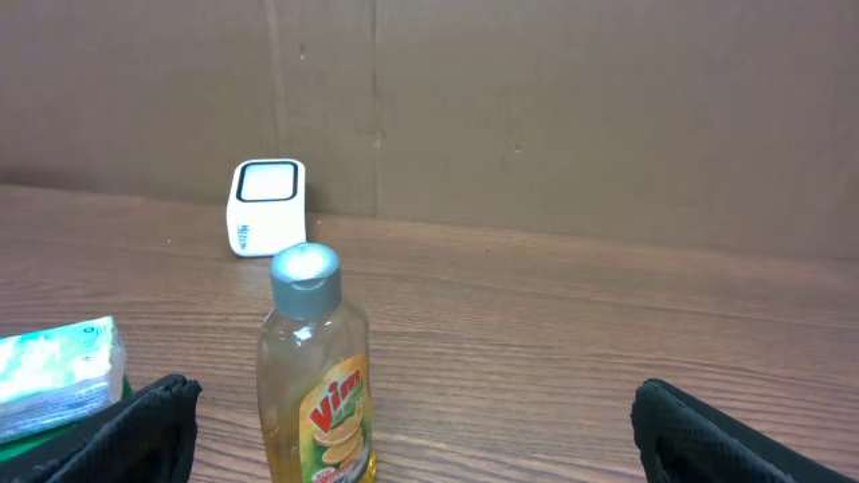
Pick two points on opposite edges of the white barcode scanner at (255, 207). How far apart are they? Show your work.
Physical span ≈ 8.8 cm
Endpoints: (227, 208), (303, 207)
Span in the image = √((303 - 227)² + (208 - 207)²) = 76 px
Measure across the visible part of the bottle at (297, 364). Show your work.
Physical span ≈ 5.3 cm
Endpoints: (258, 366), (368, 361)
Span in the image = √((368 - 258)² + (366 - 361)²) = 110 px
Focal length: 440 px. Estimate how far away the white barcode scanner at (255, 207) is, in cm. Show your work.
Distance = focal length × physical span / span in the image = 440 × 8.8 / 76 = 50.9 cm
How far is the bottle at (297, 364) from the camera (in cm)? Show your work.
Distance = focal length × physical span / span in the image = 440 × 5.3 / 110 = 21.2 cm
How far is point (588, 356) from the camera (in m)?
0.385
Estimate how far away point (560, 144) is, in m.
0.567
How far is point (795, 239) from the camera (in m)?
0.567
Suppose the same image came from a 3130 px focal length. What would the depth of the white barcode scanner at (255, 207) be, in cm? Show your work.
Distance = focal length × physical span / span in the image = 3130 × 8.8 / 76 = 362.4 cm
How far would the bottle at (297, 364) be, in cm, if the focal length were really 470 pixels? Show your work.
Distance = focal length × physical span / span in the image = 470 × 5.3 / 110 = 22.6 cm
